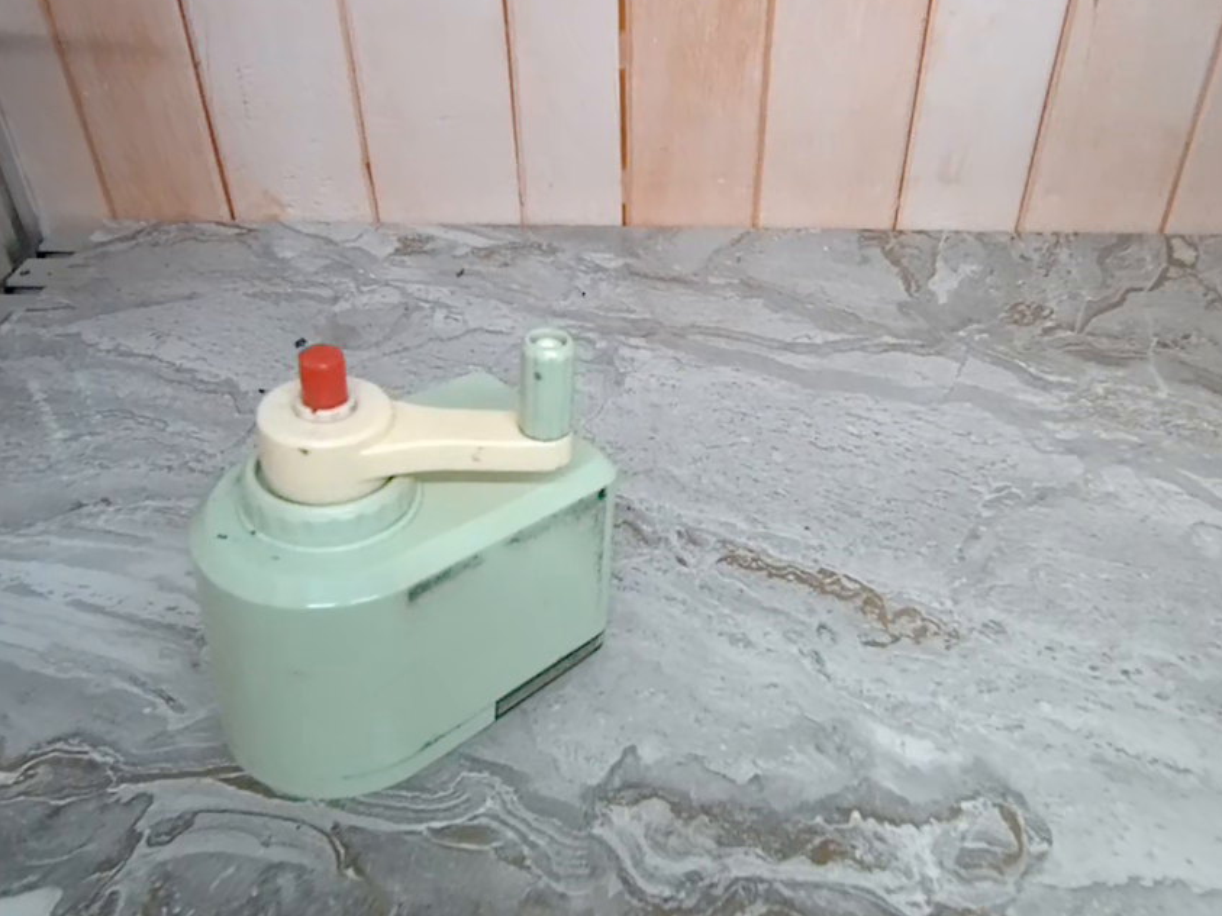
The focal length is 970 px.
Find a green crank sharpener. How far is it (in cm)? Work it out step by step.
Location: (408, 531)
Edges: (198, 581), (609, 551)
Apparent size = sqrt((609 - 198)^2 + (581 - 551)^2) = 412 px
Real size: about 8.7 cm
Distance = focal length * real size / apparent size = 970 * 8.7 / 412 = 20.5 cm
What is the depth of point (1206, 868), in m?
0.223
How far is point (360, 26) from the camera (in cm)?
39.4
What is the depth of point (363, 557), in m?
0.186
